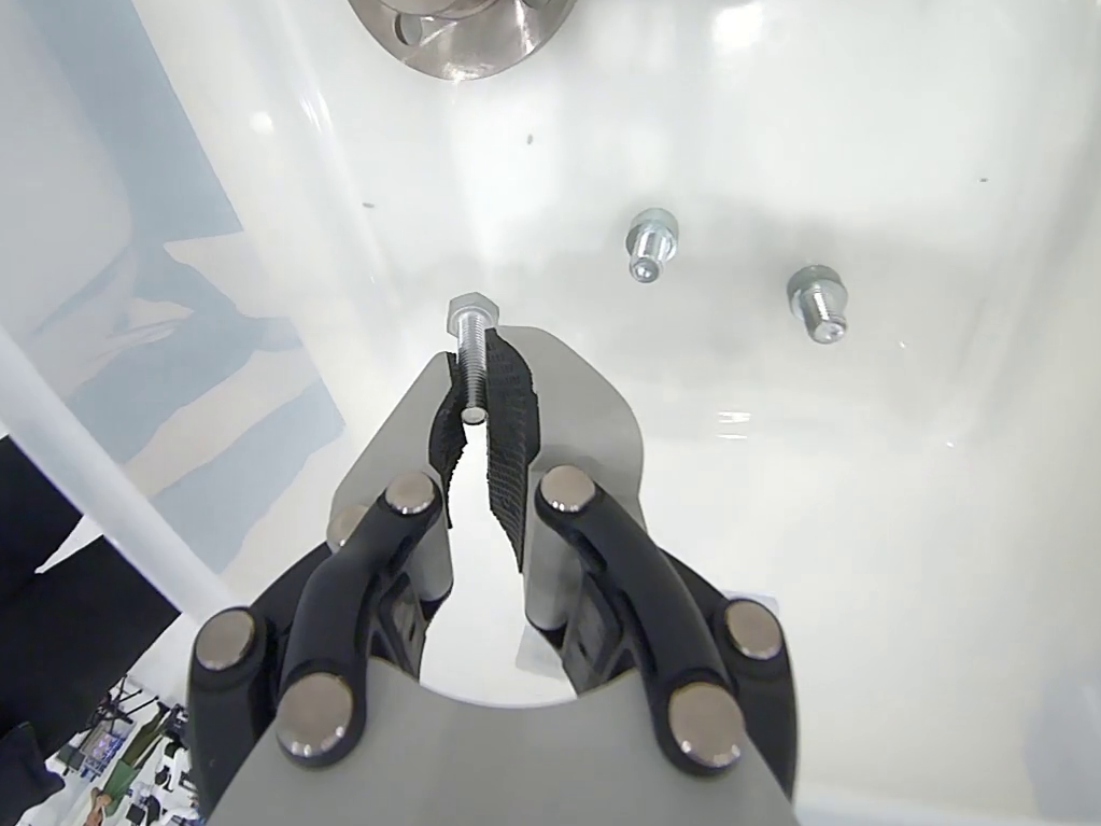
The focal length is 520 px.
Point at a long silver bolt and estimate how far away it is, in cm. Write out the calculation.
Pixel: (817, 295)
Edges: (796, 317), (846, 292)
Apparent size = √((846 - 796)² + (317 - 292)²) = 56 px
Real size ≈ 1.4 cm
Depth = focal length · real size / apparent size = 520 · 1.4 / 56 = 13.0 cm
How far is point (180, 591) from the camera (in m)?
0.113
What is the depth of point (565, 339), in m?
0.161
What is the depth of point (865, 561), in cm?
17.9
